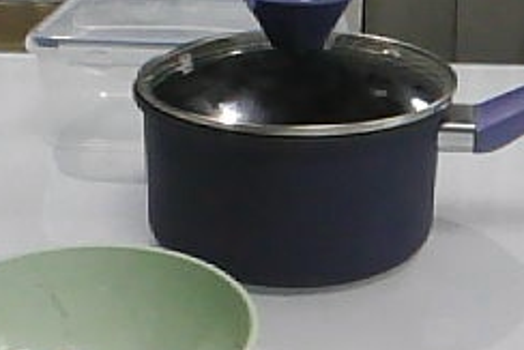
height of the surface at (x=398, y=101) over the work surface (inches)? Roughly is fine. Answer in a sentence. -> Its height is 3 in.
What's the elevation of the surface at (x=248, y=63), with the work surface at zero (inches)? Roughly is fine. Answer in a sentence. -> Its height is 4 in.
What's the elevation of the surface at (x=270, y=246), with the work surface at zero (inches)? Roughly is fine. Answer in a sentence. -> It's 1 in up.
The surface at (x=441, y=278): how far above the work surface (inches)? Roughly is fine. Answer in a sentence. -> It's 0 in up.
